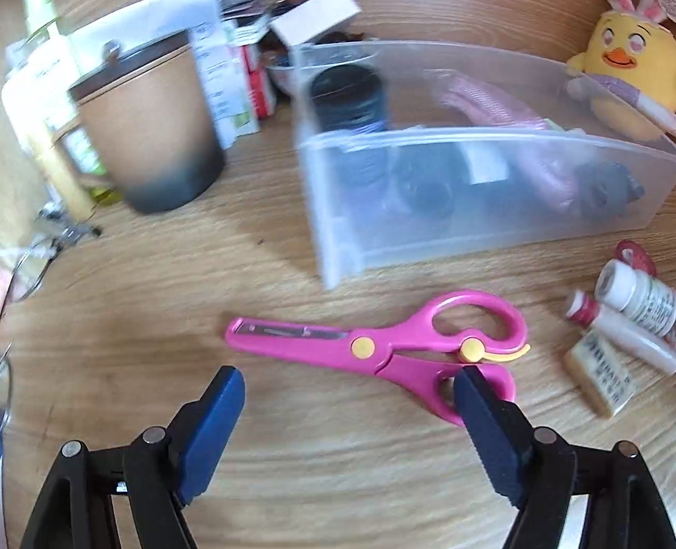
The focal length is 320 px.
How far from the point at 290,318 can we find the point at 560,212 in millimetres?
150

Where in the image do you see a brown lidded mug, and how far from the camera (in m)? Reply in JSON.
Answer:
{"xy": [151, 127], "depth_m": 0.153}

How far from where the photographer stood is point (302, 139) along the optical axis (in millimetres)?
93

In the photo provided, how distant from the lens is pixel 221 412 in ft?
0.291

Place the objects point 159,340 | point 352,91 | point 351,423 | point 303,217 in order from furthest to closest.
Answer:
point 303,217, point 159,340, point 351,423, point 352,91

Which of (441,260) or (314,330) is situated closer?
(314,330)

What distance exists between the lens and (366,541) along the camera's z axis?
0.279ft

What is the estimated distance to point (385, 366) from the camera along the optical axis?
0.123 metres

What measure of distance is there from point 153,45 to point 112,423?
0.201 metres

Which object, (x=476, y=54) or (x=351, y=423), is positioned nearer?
(x=351, y=423)

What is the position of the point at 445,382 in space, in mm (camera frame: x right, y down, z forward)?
(42, 43, 117)

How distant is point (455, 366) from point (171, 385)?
12.5cm

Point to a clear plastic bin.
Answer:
(453, 221)

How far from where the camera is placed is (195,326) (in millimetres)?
147

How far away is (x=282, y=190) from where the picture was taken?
0.671 feet

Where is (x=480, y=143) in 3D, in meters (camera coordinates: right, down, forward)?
(0.050, -0.047, 0.100)

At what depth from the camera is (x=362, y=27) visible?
10.86 inches

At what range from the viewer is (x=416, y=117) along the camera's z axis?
0.249 m

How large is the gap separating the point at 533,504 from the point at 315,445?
3.34 inches
